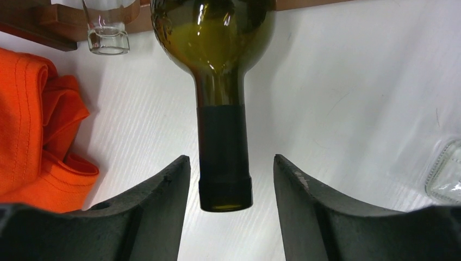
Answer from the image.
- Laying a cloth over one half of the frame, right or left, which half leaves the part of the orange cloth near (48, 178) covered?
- left
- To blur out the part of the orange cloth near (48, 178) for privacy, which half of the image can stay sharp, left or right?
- right
